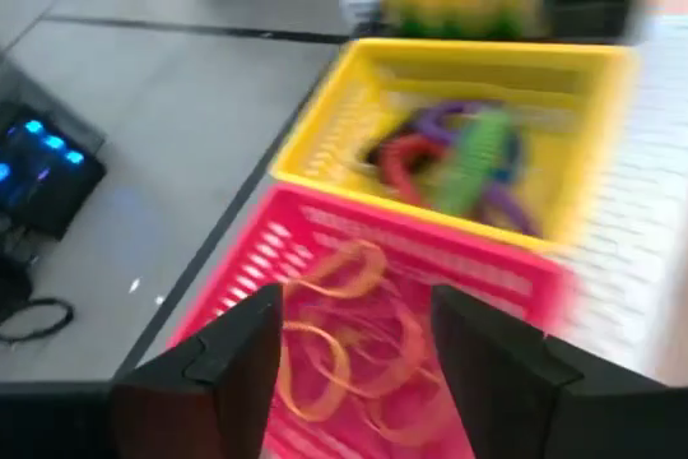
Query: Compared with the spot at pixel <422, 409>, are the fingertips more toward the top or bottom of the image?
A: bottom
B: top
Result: B
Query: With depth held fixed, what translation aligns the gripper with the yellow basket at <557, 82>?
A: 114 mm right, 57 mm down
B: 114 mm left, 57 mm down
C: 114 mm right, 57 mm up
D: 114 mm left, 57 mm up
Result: C
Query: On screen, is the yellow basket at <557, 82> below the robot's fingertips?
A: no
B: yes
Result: A
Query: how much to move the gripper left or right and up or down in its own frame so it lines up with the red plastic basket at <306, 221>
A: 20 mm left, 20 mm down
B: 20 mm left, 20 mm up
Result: A
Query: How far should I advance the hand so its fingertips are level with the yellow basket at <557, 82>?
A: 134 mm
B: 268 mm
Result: A
